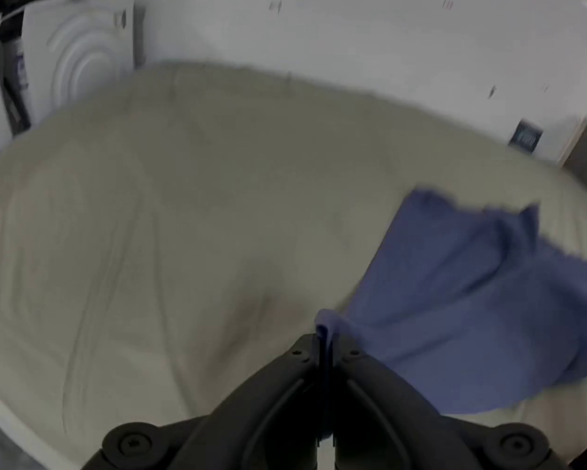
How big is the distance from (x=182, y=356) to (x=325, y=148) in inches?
15.93

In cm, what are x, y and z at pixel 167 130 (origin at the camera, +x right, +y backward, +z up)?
(-24.4, -44.8, 19.2)

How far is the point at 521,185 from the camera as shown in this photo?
530 millimetres

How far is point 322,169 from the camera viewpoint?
0.42 metres

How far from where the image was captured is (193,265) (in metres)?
0.27

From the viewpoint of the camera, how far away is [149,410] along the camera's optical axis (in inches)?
6.81

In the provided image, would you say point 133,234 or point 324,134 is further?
point 324,134

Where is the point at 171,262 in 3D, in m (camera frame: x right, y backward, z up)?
(-0.132, -0.270, -0.031)

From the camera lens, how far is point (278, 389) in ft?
0.24

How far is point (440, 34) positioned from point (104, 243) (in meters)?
1.23

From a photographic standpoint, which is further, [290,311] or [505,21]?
[505,21]

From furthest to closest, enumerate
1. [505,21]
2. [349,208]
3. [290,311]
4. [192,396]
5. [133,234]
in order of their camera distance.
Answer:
[505,21]
[349,208]
[133,234]
[290,311]
[192,396]

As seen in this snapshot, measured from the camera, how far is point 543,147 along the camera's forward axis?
92.7 cm

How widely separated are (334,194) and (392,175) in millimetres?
139

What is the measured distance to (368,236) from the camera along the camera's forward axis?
0.33 meters

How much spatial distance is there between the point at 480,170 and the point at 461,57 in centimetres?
66.1

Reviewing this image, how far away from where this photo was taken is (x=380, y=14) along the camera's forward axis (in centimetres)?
74.5

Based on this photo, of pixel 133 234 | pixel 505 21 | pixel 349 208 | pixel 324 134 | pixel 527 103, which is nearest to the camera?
pixel 133 234

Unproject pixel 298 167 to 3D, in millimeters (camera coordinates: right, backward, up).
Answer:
(7, -415, 108)

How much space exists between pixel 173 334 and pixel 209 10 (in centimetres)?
119.3

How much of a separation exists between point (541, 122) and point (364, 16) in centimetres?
102.4

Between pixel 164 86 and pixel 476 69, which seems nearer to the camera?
pixel 164 86

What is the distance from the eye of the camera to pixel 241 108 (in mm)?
557
